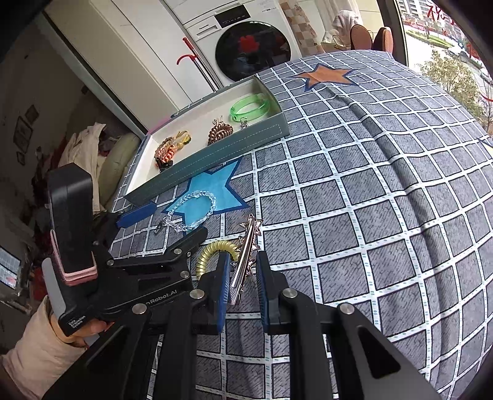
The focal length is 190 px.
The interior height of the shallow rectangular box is 30 millimeters.
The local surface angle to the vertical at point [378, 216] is 90 degrees.
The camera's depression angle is 48 degrees.
